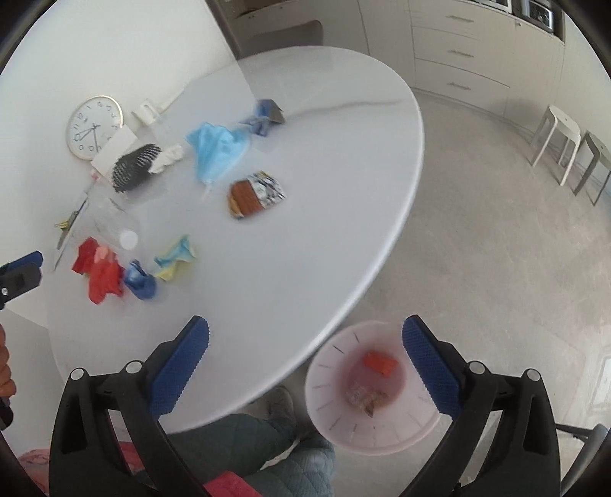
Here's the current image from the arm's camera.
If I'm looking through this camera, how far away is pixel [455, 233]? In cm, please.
91.9
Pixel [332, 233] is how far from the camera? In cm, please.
22.7
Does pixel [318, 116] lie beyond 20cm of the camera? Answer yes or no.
Yes
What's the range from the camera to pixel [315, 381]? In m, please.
0.391
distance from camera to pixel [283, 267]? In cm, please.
22.5
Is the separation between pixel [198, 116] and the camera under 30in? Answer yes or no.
Yes
